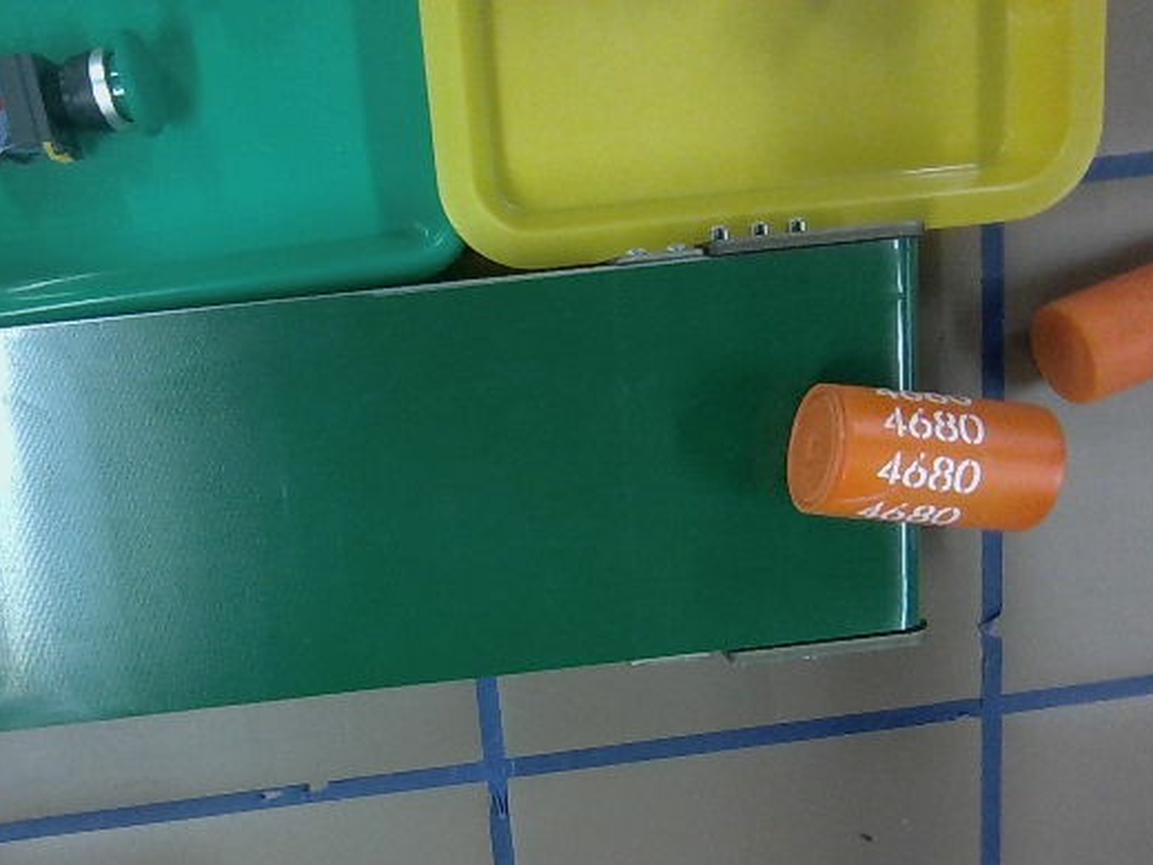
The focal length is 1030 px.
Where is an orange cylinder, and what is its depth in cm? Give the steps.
Pixel: (874, 453)
Edge pixels: (791, 446), (1064, 472)
Apparent size = √((1064 - 791)² + (472 - 446)²) = 274 px
Actual size ≈ 9.0 cm
Depth = focal length × actual size / apparent size = 1030 × 9.0 / 274 = 33.8 cm
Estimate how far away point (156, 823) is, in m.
0.487
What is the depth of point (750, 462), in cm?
38.6
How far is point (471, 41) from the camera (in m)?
0.397
